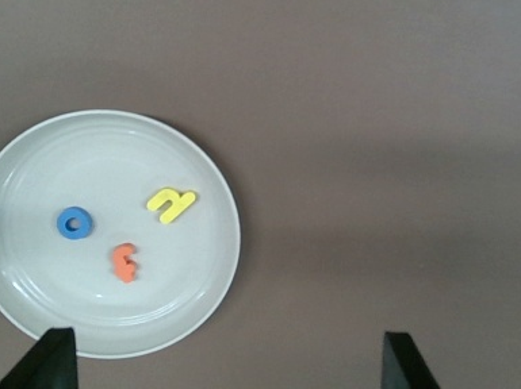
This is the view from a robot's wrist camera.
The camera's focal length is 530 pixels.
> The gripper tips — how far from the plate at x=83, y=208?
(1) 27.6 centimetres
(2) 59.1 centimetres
(1) 27.6 centimetres
